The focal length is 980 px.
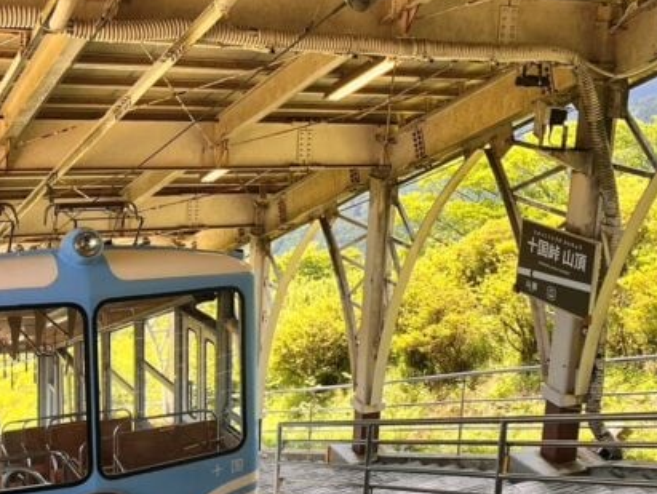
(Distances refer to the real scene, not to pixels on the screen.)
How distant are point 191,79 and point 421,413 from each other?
14.4 metres

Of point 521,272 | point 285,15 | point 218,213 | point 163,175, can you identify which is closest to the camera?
point 285,15

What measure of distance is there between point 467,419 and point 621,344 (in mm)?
16018

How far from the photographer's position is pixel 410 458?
21.7 ft

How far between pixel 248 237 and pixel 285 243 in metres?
40.0

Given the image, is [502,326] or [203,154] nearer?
[203,154]

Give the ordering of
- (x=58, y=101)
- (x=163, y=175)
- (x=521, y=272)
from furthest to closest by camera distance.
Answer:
(x=163, y=175), (x=58, y=101), (x=521, y=272)

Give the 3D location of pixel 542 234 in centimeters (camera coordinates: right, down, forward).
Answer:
(176, -11, 794)

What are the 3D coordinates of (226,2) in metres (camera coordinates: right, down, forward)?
(-0.56, -1.36, 5.62)

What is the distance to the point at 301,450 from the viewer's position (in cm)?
1471

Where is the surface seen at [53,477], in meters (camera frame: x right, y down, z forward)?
(-1.50, 1.27, 5.59)

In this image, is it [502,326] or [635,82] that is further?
[502,326]

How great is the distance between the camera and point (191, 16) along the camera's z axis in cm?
654

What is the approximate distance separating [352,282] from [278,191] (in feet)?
45.2

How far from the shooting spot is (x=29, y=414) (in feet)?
18.4

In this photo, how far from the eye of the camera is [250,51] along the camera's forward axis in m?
8.56

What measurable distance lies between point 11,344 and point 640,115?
123 feet

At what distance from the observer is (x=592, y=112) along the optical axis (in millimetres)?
7845

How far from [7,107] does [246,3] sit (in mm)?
3071

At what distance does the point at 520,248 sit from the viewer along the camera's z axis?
26.8ft

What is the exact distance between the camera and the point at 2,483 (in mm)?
5477

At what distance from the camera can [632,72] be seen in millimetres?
7775

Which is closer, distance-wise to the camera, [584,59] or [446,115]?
[584,59]
